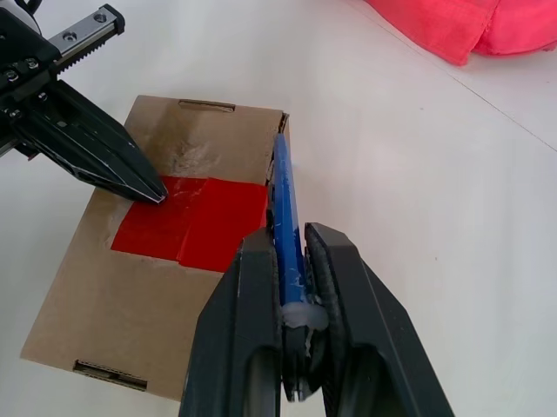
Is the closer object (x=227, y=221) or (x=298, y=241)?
(x=298, y=241)

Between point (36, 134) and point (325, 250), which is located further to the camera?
point (36, 134)

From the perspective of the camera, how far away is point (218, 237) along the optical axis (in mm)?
150

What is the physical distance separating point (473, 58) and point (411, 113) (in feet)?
0.237

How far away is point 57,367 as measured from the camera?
0.132m

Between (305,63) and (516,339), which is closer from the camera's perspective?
(516,339)

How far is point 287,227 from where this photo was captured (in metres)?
0.087

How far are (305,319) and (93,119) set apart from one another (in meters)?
0.140

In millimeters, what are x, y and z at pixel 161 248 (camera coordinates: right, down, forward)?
(-49, 18, 150)

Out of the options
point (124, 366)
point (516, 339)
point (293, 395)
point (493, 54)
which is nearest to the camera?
point (293, 395)

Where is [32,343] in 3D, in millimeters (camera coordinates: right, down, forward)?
(-97, 55, 137)

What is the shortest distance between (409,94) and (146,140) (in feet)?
0.623

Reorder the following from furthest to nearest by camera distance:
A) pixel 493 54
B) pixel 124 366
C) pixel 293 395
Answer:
pixel 493 54 → pixel 124 366 → pixel 293 395

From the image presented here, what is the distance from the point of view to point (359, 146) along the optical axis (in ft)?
0.787

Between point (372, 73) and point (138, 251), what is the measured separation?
21.7cm

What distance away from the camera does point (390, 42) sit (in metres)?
0.278

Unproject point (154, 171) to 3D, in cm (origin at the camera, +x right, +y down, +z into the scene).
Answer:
(-5.5, -1.6, 15.9)

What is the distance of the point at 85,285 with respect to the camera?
0.147 metres

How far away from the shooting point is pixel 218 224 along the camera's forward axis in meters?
0.152

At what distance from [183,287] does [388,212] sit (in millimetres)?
137

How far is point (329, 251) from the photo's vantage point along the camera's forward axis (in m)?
0.075

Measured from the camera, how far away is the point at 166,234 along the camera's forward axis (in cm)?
15.3

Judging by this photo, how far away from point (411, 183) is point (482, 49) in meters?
0.128
